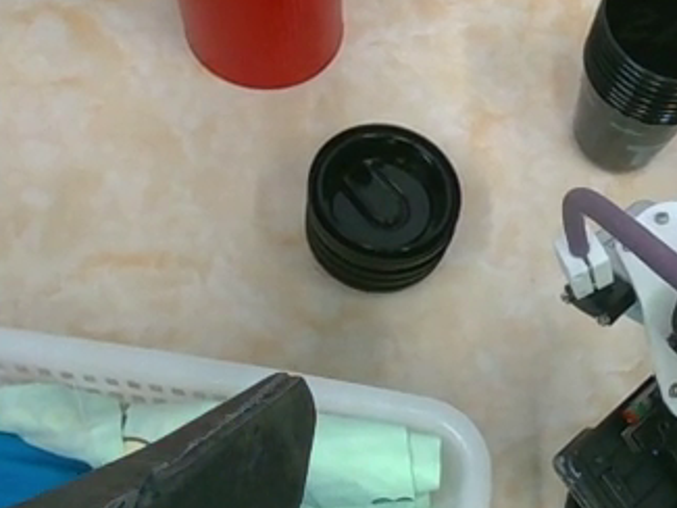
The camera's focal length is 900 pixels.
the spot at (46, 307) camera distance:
59 cm
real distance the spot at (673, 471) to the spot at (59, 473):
29 cm
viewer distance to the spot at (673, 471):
32 cm
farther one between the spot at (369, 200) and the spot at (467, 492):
the spot at (369, 200)
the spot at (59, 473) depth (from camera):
47 cm
